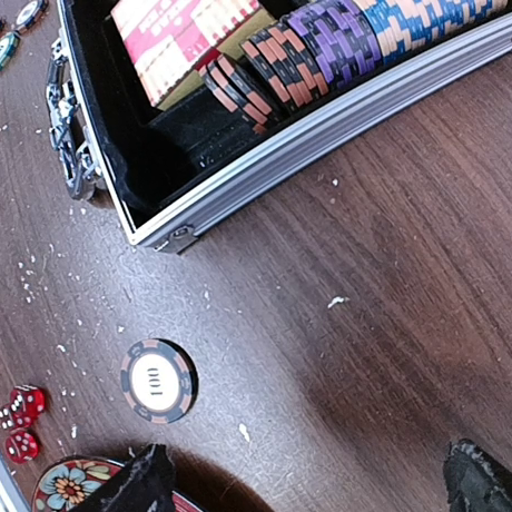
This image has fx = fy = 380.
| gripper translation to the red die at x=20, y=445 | 16.8 cm left, then 7.5 cm down, then 4.1 cm forward |
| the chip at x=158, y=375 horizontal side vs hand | Left |
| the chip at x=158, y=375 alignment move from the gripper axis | 6.7 cm left, then 2.2 cm down |
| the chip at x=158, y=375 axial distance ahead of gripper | 6.1 cm |
